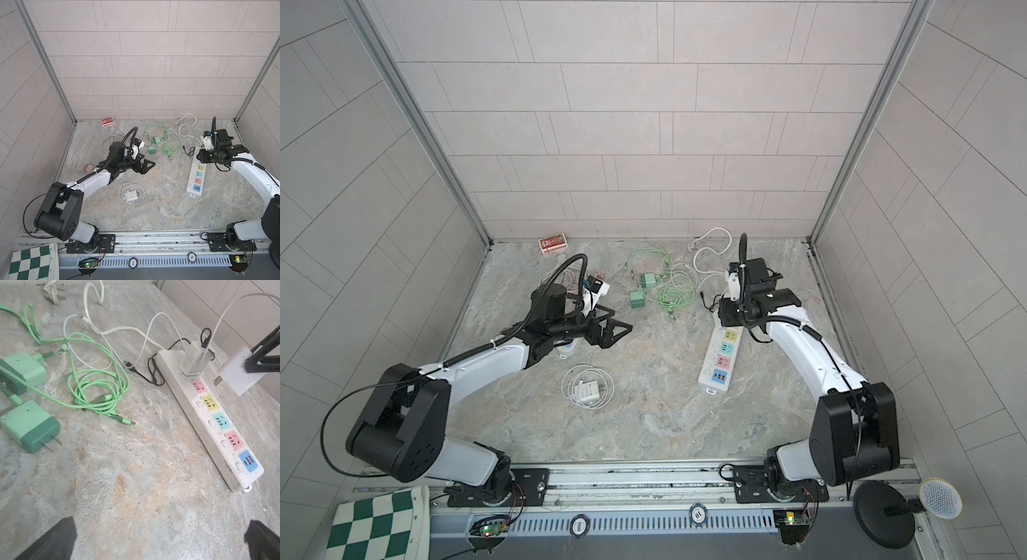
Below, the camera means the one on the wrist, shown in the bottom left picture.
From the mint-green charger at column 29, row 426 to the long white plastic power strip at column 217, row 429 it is 0.290 metres.
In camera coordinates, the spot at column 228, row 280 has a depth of 0.560 metres.
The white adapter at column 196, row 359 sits 0.352 metres from the camera.
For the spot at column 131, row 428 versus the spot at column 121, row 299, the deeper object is the spot at column 121, row 299.
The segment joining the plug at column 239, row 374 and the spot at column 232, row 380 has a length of 0.012 metres.
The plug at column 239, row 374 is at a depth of 0.260 metres.
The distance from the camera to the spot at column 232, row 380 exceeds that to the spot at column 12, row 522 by 0.069 metres.
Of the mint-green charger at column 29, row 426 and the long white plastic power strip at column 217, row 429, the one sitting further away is the long white plastic power strip.
